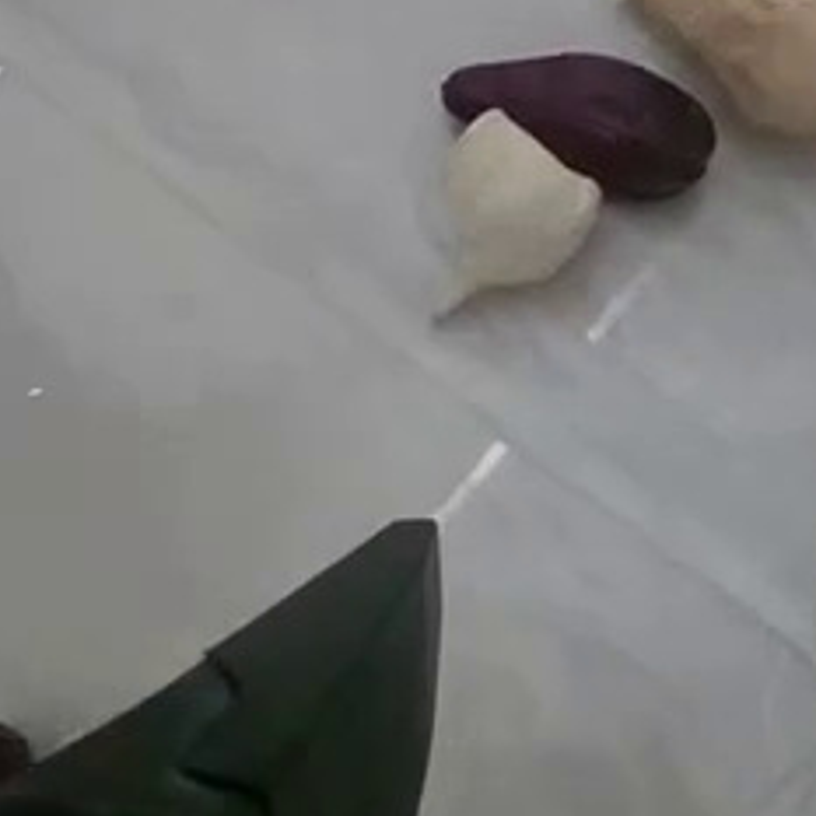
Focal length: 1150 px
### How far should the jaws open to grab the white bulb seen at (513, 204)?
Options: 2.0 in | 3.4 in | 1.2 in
1.2 in

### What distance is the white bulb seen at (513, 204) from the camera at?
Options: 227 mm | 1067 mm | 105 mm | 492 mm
227 mm

